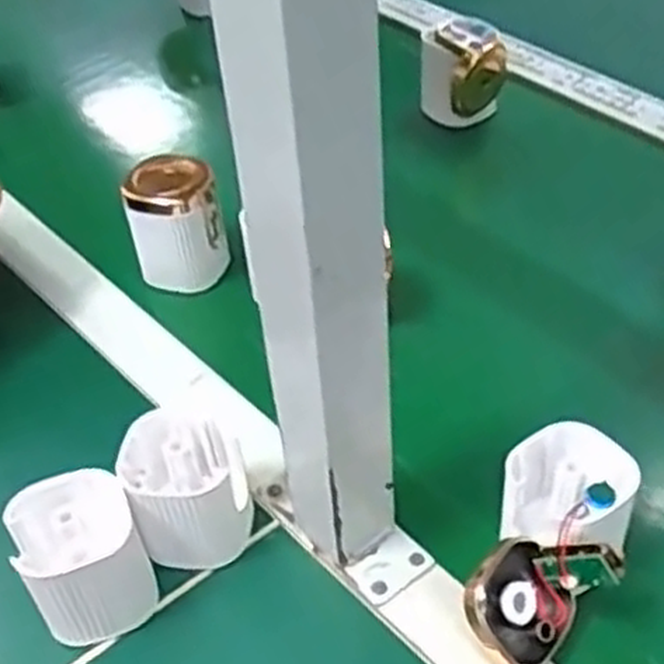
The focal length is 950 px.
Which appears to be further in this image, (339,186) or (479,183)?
(479,183)

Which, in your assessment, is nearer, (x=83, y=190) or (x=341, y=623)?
(x=341, y=623)

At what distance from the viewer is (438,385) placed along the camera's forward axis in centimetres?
59.0

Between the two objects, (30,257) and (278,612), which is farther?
(30,257)

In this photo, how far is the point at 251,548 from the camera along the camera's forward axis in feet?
1.597

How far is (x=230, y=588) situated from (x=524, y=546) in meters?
0.150

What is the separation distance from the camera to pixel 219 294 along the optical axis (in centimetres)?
67.2

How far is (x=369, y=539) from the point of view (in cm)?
47.5

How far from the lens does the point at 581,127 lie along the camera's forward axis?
80.3 cm

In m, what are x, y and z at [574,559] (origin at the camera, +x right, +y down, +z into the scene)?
(0.110, 0.103, 0.419)

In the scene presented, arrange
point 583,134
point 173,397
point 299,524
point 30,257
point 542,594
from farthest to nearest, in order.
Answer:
point 583,134 → point 30,257 → point 173,397 → point 299,524 → point 542,594

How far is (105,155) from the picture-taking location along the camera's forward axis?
83.0 centimetres

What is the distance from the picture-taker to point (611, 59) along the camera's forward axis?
107.7cm

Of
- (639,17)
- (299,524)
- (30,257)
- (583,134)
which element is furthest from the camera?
(639,17)

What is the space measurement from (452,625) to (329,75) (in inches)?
10.53

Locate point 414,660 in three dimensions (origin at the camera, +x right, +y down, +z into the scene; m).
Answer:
(0.039, 0.153, 0.431)

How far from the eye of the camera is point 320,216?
330 millimetres

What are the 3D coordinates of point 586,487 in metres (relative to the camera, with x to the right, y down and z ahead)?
(0.118, 0.072, 0.433)

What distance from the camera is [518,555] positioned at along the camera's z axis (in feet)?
1.398

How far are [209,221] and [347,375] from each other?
269 mm

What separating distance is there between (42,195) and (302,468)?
0.436 meters

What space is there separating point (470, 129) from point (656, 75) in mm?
353

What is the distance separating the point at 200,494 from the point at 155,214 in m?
0.244
